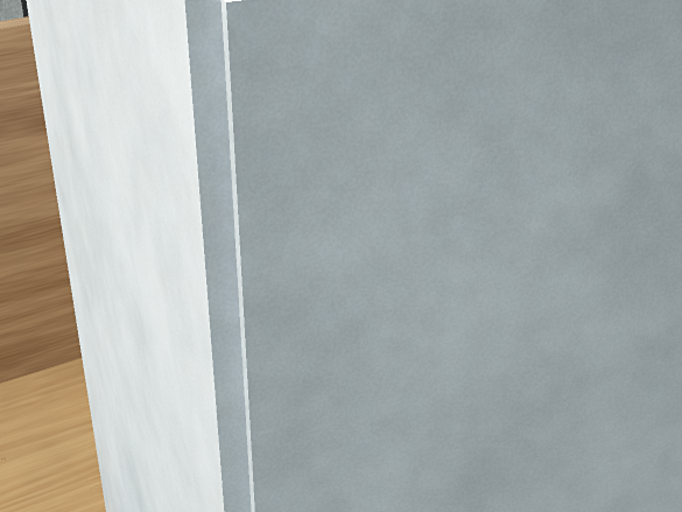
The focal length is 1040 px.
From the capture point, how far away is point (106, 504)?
2.131ft

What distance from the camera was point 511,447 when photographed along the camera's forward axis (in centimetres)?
30.8

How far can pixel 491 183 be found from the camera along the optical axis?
258 millimetres

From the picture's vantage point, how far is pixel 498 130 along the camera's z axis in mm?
251

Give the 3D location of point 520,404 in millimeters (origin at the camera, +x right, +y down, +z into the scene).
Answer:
(52, 43, 300)

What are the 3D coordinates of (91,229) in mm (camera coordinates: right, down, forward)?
(-104, -11, 435)

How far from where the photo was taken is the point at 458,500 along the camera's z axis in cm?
31.0

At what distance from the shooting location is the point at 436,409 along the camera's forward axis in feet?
0.945

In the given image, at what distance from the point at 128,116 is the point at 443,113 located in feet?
0.329

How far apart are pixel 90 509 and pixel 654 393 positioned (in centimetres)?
63.1

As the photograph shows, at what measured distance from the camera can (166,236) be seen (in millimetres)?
279

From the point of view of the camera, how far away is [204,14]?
0.212 m

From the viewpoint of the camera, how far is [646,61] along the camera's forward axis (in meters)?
0.259

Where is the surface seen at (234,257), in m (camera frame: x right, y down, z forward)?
(-0.025, 0.000, 0.243)

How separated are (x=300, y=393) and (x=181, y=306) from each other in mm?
41
